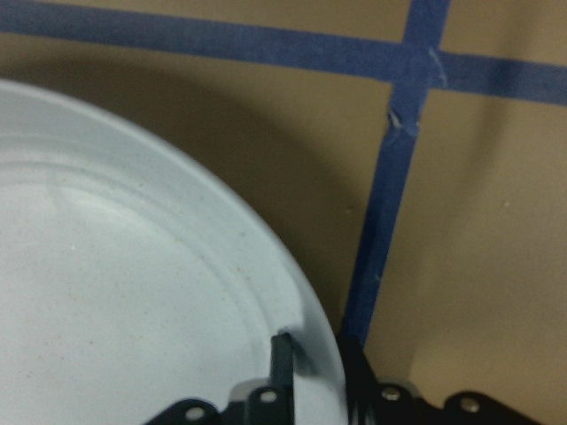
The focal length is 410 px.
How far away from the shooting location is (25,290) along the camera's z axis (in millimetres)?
160

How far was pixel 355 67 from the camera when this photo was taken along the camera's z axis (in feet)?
0.374

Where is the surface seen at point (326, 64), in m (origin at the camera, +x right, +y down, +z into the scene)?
(0.011, -0.041, 0.115)

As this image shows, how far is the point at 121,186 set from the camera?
0.433ft

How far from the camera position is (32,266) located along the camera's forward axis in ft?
0.507

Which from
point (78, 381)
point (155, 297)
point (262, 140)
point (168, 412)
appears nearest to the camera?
point (168, 412)

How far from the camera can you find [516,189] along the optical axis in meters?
0.120

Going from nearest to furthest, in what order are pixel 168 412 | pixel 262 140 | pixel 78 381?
pixel 168 412 < pixel 262 140 < pixel 78 381

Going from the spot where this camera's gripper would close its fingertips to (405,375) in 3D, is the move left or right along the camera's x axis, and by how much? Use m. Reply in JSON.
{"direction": "right", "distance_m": 0.034}

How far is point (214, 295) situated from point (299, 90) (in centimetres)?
7.7

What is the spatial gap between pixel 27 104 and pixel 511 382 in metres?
0.180

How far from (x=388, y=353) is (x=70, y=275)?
0.401 feet

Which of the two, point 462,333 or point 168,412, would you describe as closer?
point 168,412

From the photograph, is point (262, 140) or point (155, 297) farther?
point (155, 297)

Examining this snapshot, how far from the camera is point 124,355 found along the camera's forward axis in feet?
0.549

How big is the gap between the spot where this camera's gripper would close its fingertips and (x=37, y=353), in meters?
0.118

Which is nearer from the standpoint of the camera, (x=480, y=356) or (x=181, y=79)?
(x=181, y=79)

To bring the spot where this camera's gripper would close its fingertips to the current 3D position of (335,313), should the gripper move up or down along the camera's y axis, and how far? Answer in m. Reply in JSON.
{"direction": "up", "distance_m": 0.021}

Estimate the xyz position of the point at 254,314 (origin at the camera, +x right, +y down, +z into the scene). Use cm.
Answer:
(-1.1, 3.6, 14.7)

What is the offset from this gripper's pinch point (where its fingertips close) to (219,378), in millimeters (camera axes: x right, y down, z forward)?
(-38, 8, 2)

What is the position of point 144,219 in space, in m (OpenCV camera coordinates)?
(-0.047, 0.002, 0.139)

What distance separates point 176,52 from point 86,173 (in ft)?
0.156

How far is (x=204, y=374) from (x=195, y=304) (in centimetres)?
3.3

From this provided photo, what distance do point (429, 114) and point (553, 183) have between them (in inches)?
1.62

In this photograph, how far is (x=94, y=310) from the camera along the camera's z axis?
0.524 feet

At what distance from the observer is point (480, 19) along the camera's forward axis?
10.4 cm

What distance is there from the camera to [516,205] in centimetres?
12.2
